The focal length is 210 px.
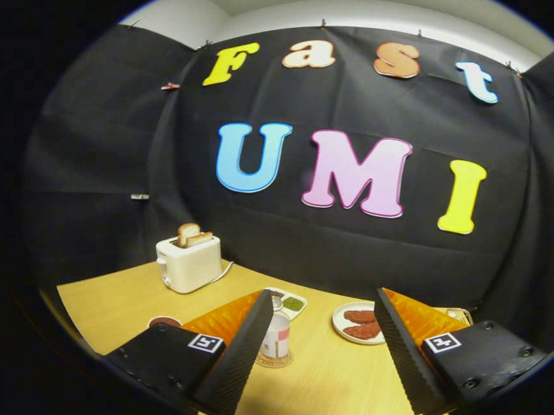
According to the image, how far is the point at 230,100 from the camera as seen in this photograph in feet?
2.828

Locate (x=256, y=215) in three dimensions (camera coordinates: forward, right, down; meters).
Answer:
(0.817, -0.082, 0.034)

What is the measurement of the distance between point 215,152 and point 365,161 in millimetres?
634

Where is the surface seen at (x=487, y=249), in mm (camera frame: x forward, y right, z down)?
(468, 757, 191)

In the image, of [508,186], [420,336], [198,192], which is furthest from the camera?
[198,192]

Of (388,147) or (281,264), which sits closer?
(388,147)

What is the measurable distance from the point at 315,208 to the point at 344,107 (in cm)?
44.4

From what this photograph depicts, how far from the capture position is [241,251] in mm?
858

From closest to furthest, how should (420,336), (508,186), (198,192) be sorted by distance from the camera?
(420,336)
(508,186)
(198,192)

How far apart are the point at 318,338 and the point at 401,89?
97.6cm

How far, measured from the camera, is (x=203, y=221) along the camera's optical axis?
36.86 inches

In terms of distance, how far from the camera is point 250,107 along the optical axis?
817 millimetres

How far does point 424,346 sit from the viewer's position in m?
0.051

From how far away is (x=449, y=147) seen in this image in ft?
1.720

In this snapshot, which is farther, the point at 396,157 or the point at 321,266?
the point at 321,266

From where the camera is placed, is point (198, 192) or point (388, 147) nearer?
point (388, 147)

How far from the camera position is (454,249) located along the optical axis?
1.740ft

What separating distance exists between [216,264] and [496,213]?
1.050 m

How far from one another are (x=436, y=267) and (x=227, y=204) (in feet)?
2.827

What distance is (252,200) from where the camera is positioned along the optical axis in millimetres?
819

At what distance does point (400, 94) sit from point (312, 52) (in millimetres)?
472

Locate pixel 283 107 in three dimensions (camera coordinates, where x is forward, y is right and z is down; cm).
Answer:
(75.9, 0.3, -45.4)

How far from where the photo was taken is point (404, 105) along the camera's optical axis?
578mm
